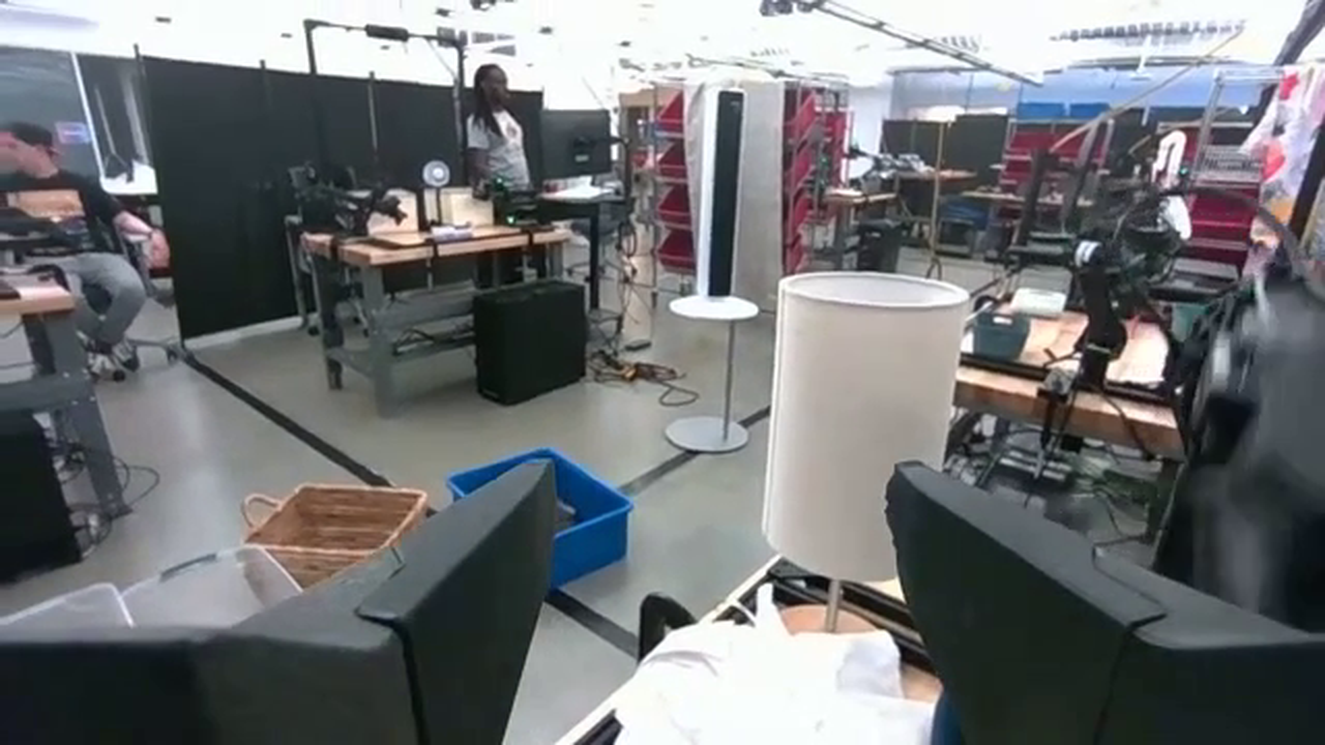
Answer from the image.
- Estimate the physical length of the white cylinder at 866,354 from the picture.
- 0.26 metres
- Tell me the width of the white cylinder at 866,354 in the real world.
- 0.14 metres
